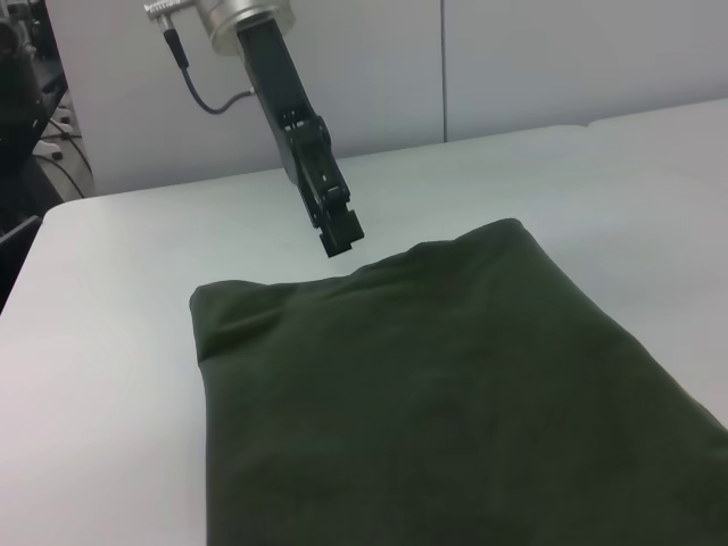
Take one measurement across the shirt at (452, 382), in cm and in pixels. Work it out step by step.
Real span ≈ 25.8 cm
Opposite edges: (204, 382), (677, 382)
Span in pixels = 677 - 204 = 473 px
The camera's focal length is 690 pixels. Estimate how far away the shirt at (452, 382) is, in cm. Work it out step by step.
Depth = focal length · real span / span in pixels = 690 · 25.8 / 473 = 37.6 cm
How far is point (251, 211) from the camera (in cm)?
64.7
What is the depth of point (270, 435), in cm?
34.8
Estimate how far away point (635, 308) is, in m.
0.437
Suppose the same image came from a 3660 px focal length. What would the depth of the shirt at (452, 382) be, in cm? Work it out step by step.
Depth = focal length · real span / span in pixels = 3660 · 25.8 / 473 = 199.6 cm
